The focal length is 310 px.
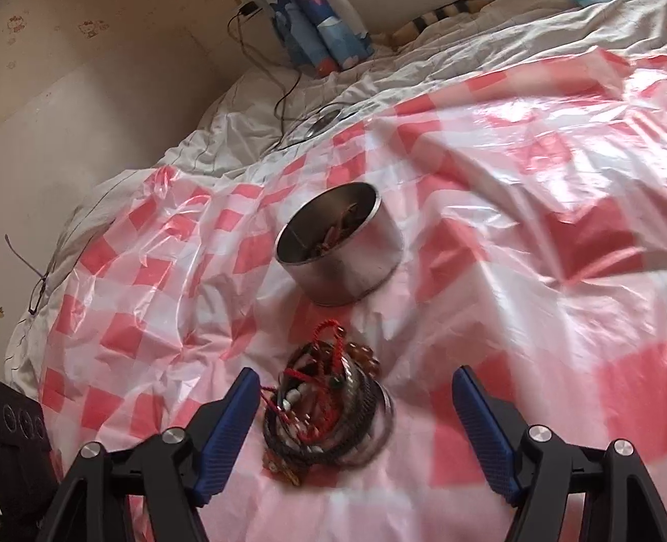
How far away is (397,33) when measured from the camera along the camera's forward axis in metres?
0.73

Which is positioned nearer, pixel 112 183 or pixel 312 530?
pixel 312 530

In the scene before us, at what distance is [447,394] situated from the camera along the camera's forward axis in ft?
0.47

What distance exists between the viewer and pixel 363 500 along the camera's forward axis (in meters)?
0.13

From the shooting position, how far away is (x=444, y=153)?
0.27 m

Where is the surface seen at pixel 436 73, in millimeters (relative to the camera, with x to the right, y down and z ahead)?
(206, -419, 538)

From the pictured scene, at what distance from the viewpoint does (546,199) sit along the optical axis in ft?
0.57

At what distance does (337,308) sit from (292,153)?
47.1cm

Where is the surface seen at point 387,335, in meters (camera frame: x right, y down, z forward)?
(0.035, 0.041, 0.196)

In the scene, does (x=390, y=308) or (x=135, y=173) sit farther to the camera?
(x=135, y=173)

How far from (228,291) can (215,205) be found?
252 mm

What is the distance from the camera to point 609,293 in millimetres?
122

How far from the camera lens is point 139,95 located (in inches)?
30.88

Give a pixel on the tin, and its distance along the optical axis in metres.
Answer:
[339,247], 0.211 metres

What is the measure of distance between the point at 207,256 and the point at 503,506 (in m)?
0.42

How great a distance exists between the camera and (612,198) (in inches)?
5.55

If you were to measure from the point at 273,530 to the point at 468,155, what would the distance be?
1.027ft
